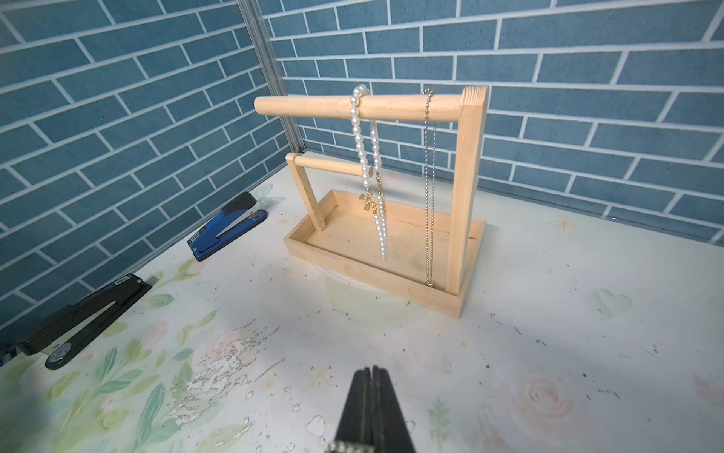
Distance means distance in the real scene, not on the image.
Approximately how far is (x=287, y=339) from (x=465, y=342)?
23.4cm

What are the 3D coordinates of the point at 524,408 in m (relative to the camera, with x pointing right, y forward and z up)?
(0.163, 0.260, -0.166)

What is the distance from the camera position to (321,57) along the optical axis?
1.934ft

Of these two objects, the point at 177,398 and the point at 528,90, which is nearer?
the point at 177,398

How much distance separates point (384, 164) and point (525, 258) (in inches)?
15.80

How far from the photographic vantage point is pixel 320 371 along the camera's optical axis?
0.317 m

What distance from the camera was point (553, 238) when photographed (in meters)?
0.404

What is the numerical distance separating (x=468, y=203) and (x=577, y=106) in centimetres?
30.3

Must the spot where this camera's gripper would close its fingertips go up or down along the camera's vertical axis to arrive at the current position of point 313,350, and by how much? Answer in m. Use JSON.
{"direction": "down", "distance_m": 0.092}

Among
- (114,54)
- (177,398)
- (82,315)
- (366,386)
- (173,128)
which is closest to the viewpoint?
(366,386)

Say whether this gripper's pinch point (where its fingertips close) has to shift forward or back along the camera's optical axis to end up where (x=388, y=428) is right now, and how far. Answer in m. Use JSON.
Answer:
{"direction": "back", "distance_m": 0.030}

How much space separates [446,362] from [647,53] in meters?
0.424

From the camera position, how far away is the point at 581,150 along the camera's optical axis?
15.85 inches

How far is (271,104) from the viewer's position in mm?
271

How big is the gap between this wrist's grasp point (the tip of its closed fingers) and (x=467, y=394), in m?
0.239

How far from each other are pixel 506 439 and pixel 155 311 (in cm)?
52.5

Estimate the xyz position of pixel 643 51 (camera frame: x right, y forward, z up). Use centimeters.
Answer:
(33.8, 30.8, 20.8)

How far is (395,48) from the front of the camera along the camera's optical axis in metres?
0.480

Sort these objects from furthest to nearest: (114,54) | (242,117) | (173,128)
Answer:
(242,117), (173,128), (114,54)

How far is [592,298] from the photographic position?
0.329 metres

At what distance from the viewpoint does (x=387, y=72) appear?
0.516 meters

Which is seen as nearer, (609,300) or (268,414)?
(268,414)

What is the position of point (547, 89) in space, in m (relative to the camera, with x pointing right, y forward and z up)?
(0.276, 0.384, 0.205)

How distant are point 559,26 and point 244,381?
0.598m

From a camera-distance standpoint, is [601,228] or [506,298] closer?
[506,298]

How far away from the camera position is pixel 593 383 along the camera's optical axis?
26.5 centimetres

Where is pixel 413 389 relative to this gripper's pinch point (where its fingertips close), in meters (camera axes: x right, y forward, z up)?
(0.053, 0.192, -0.111)
